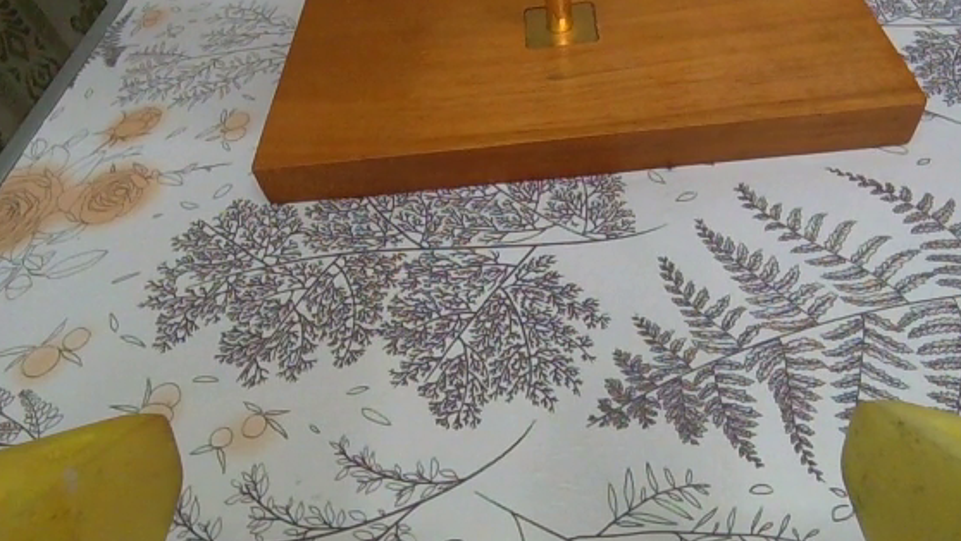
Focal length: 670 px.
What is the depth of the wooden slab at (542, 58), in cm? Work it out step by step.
Physical size ~ 21.0 cm
Endpoints: (280, 84), (878, 26)
Size in the image = sqrt((878 - 280)**2 + (84 - 26)**2) = 601 px
Depth = focal length * physical size / size in the image = 670 * 21.0 / 601 = 23.4 cm
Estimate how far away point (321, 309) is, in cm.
20.1
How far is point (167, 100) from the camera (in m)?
0.281
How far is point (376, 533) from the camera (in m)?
0.157
